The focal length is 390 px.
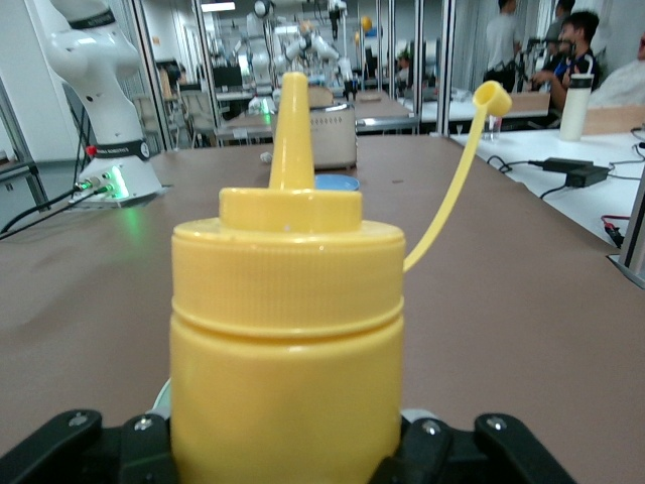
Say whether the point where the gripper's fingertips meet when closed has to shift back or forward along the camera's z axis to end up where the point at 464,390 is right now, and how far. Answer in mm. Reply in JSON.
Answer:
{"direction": "forward", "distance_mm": 203}

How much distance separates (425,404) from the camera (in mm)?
355

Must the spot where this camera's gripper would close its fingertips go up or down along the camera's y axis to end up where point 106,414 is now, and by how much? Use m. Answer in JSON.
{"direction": "down", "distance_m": 0.103}

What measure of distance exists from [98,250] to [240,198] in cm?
76.3

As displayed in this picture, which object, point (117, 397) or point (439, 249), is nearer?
point (117, 397)

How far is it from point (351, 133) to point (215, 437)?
1.101 meters

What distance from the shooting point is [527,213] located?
0.764 meters

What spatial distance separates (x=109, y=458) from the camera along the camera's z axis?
3.83 inches

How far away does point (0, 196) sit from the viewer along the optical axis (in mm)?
1555

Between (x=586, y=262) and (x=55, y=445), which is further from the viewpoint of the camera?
(x=586, y=262)

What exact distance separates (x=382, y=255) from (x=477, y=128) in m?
0.104

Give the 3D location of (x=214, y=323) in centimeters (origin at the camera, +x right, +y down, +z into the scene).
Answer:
(-2.3, 1.6, 7.9)

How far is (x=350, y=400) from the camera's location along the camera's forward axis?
0.266 ft

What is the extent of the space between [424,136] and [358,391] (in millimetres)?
1611

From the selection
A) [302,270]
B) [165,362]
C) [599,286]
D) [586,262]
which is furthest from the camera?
[586,262]

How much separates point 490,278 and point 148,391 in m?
0.453

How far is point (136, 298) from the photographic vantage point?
558mm

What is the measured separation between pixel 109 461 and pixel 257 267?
0.068 metres

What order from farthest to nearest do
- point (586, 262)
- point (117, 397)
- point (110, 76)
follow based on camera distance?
point (110, 76), point (586, 262), point (117, 397)

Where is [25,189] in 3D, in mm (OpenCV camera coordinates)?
(-1324, -242, 1708)

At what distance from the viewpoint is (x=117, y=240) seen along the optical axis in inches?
30.21

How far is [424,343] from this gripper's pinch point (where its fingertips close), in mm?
299

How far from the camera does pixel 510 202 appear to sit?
82.3 centimetres

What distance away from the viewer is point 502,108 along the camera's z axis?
0.155m

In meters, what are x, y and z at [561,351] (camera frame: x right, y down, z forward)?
(0.250, 0.113, 0.407)

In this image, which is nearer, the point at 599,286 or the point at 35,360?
the point at 35,360

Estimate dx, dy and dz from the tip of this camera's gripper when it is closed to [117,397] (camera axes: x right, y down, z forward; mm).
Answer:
(-197, 94, 222)
